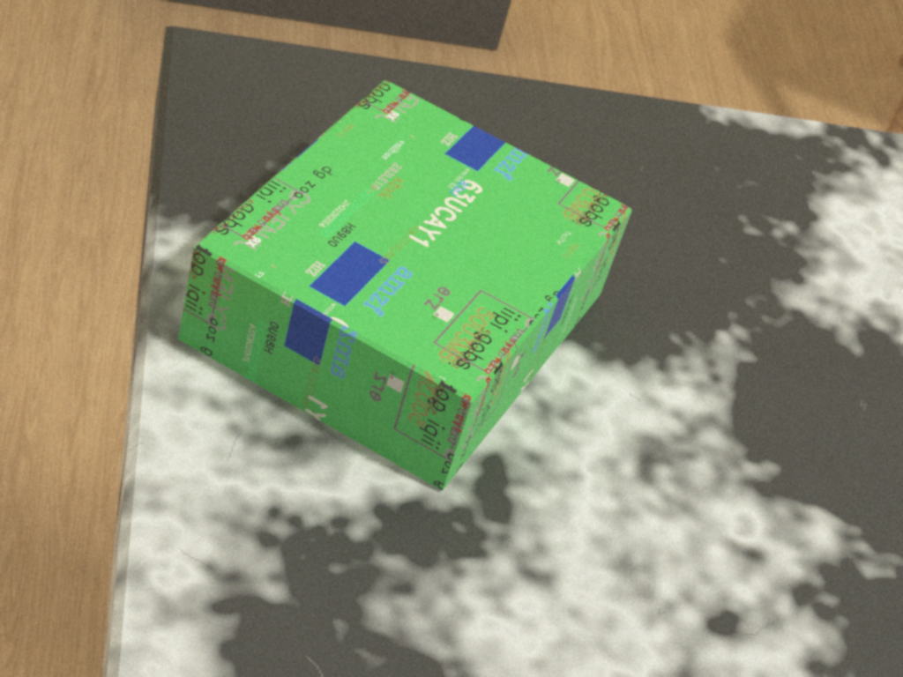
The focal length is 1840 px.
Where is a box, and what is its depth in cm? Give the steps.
Position in the image: (402, 279)
Edge pixels: (259, 190), (549, 356)
Apparent size = sqrt((549 - 259)^2 + (356 - 190)^2) = 334 px
Real size ≈ 7.6 cm
Distance from the camera = focal length * real size / apparent size = 1840 * 7.6 / 334 = 41.9 cm
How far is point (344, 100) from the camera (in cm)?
48.7
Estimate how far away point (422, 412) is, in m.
0.385
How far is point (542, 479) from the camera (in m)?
0.406
